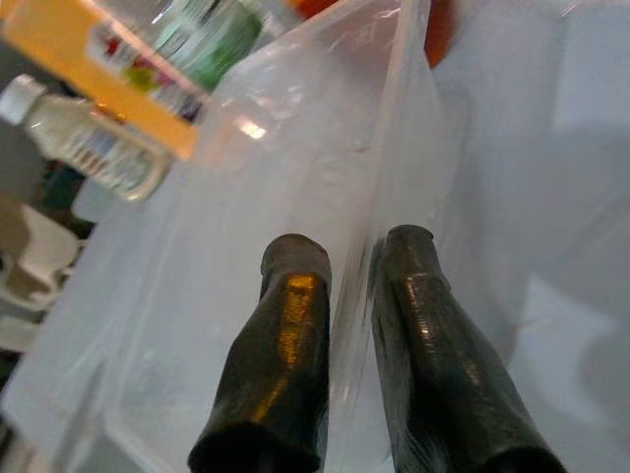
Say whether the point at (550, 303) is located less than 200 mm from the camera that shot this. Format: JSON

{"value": true}

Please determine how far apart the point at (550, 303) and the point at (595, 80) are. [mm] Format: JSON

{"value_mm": 75}

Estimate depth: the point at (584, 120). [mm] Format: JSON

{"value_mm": 126}

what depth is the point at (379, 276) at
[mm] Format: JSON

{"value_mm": 87}

